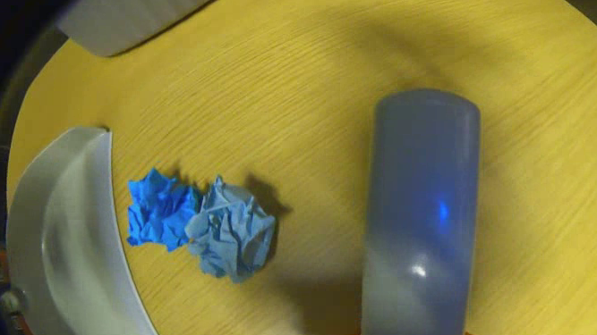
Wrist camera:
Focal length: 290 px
The estimated depth of the spot at pixel 434,17 from the camera is 14 cm.
The camera is separated from the broom handle at 415,248 by 7 cm.
The spot at pixel 240,120 appears at a camera distance of 15 cm.
Of the spot at pixel 235,147 and the spot at pixel 405,157, the lower depth value goes to the spot at pixel 405,157.
The broom handle at 415,248 and the spot at pixel 405,157 are 3 cm apart.
The spot at pixel 340,85 has a depth from the camera of 14 cm.
